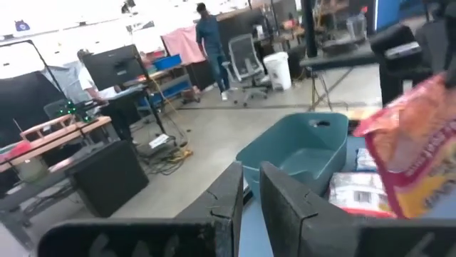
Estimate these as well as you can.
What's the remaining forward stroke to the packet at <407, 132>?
around 9.2 cm
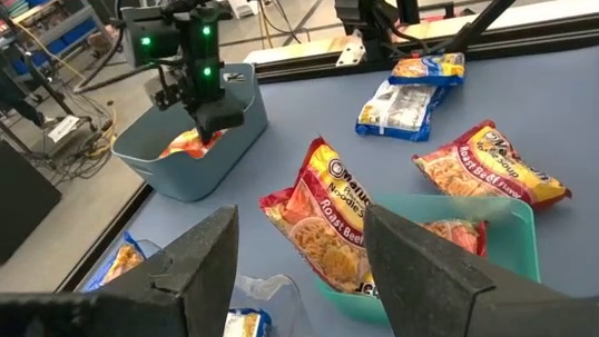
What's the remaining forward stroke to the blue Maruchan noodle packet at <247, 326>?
around 19.9 cm
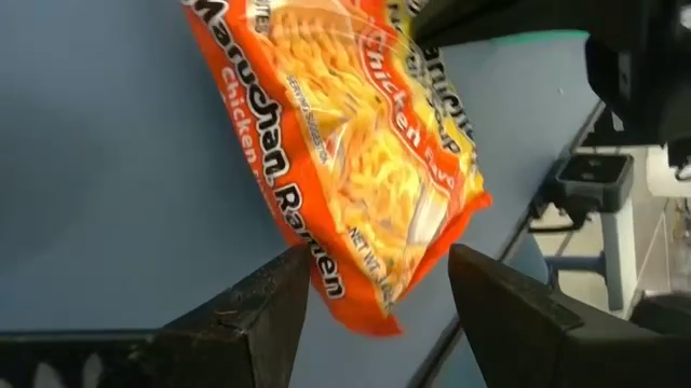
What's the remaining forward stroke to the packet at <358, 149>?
around 0.6 cm
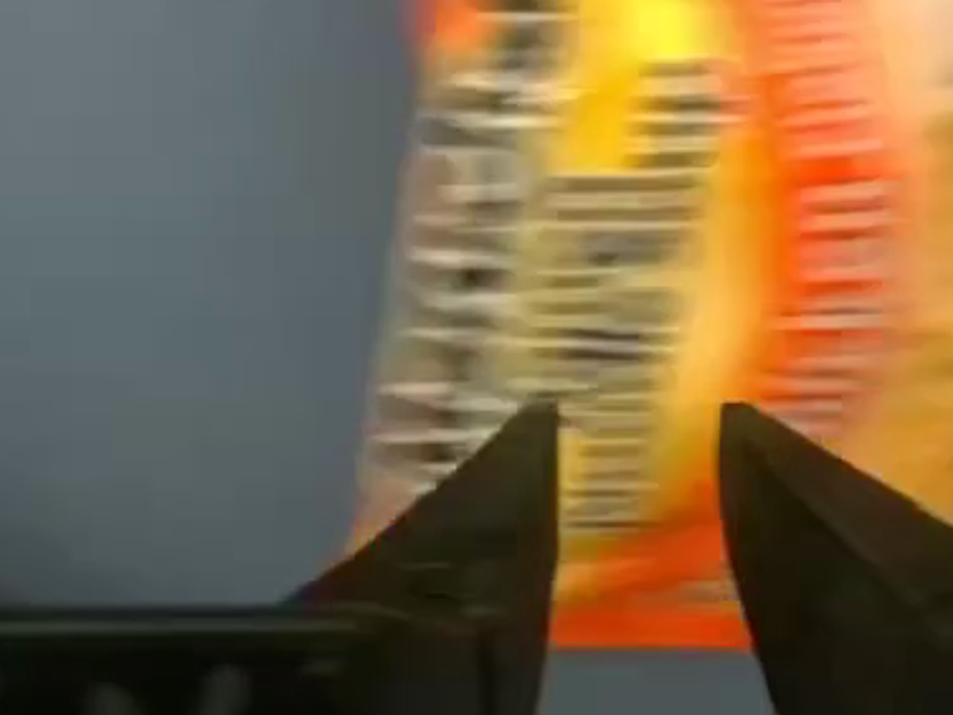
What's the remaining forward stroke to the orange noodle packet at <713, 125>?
around 1.2 cm
